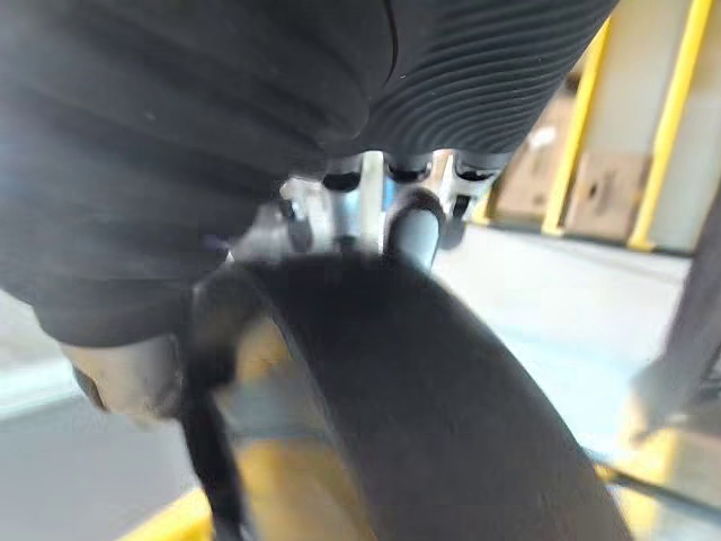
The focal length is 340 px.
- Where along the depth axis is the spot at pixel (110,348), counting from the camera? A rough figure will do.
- 80 millimetres
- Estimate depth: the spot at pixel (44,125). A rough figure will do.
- 43 millimetres
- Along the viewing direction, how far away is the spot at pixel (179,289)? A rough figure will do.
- 83 millimetres
